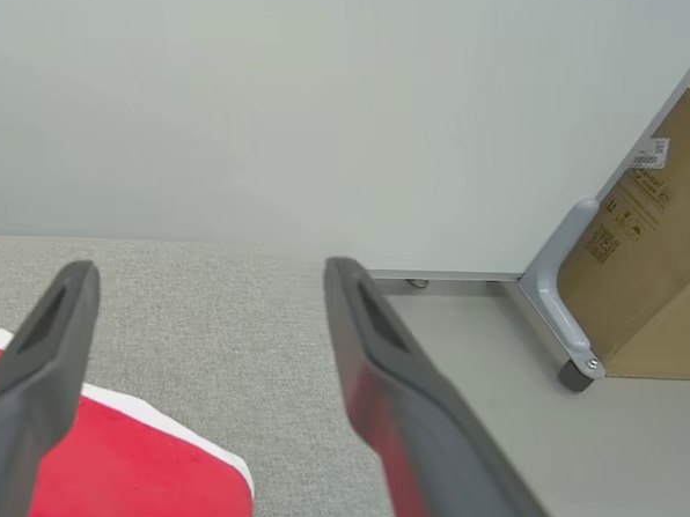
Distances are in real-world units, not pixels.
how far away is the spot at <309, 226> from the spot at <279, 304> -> 40.1 centimeters
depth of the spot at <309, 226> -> 76.1 centimeters
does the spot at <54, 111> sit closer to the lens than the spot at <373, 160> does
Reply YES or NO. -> YES
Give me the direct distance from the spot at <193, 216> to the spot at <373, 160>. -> 22.7 centimeters
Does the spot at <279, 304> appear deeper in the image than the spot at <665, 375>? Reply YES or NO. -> NO
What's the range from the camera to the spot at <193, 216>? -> 69.4 centimeters
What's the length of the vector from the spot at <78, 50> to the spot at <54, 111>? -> 7.4 centimeters
